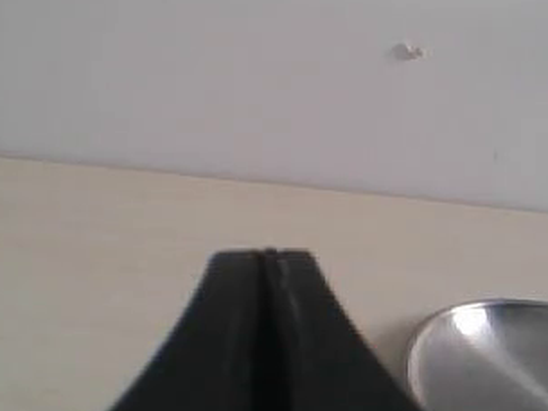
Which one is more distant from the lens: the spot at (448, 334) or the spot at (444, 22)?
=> The spot at (444, 22) is deeper.
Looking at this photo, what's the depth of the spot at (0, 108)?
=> 68.4 cm from the camera.
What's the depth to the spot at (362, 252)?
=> 63.9 cm, roughly.
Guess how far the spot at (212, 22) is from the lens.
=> Close to 65.2 cm.
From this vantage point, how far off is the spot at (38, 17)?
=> 64.6 cm from the camera.
